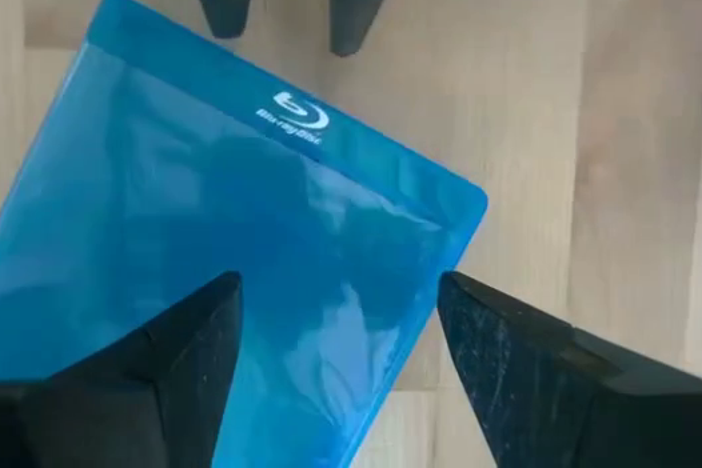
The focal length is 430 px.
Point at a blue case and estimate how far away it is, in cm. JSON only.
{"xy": [198, 175], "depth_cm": 13.3}
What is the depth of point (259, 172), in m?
0.13
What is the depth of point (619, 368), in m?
0.06
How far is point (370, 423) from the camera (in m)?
0.14
